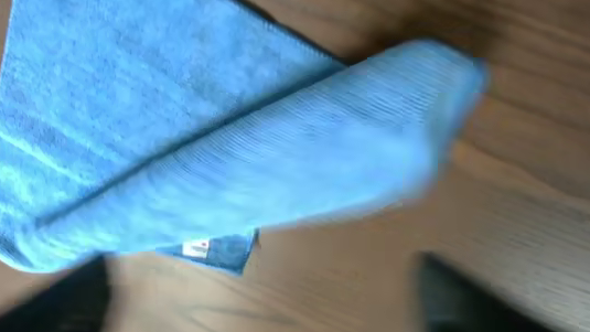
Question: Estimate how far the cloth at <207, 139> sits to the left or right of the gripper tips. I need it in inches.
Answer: left 1.3

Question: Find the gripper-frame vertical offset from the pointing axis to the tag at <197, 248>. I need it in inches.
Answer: down 4.5

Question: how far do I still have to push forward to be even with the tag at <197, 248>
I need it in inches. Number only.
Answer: 5.9

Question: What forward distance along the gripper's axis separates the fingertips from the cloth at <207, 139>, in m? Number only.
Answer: 0.138

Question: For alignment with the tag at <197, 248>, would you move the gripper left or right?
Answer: left

